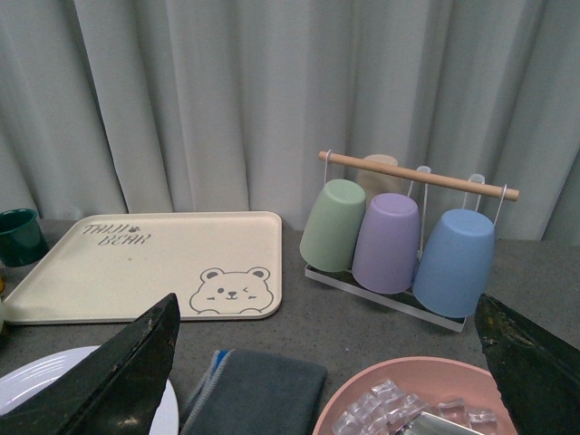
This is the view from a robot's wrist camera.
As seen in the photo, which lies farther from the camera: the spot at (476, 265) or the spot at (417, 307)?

spot at (417, 307)

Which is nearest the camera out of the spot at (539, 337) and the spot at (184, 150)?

spot at (539, 337)

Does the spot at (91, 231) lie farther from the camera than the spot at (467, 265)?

Yes.

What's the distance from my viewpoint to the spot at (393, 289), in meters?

0.439

